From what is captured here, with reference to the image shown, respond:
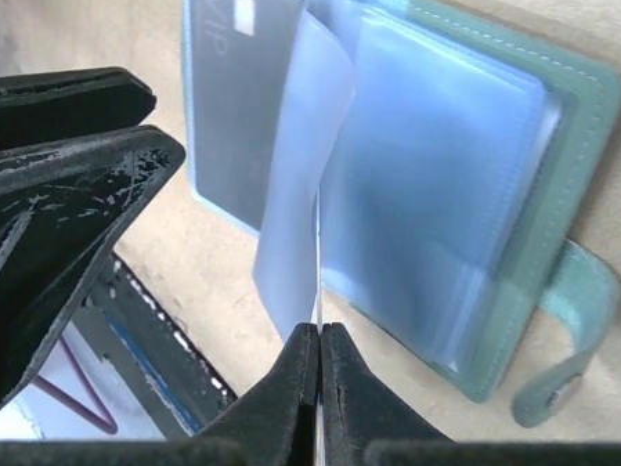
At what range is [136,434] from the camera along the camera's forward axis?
472 millimetres

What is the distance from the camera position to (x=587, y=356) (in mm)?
147

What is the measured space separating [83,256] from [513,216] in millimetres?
106

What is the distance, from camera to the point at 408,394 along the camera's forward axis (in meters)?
0.212

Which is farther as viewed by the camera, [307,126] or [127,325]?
[127,325]

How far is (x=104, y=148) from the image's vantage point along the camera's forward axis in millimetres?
133

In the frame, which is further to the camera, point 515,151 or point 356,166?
point 356,166

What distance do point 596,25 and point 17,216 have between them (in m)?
0.129

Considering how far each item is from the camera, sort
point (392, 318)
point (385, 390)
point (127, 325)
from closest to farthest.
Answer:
point (385, 390)
point (392, 318)
point (127, 325)

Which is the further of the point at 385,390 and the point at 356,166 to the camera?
the point at 356,166

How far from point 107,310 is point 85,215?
304 mm

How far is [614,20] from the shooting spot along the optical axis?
123 mm

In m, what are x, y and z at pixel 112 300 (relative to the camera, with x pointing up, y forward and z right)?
(-0.047, 0.414, -0.136)

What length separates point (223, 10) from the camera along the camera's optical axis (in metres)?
0.192

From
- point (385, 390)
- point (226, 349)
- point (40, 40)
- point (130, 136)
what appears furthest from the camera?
point (40, 40)

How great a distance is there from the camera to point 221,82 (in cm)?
20.6

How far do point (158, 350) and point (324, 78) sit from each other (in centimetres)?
26.6

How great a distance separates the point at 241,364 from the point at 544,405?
0.577ft

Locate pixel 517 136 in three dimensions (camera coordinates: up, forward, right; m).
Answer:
(0.022, 0.137, 0.047)

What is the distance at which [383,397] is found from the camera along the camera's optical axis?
0.093 metres

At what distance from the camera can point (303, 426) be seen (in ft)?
0.270

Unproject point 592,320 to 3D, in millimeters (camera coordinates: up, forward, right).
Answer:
(-21, 141, 68)
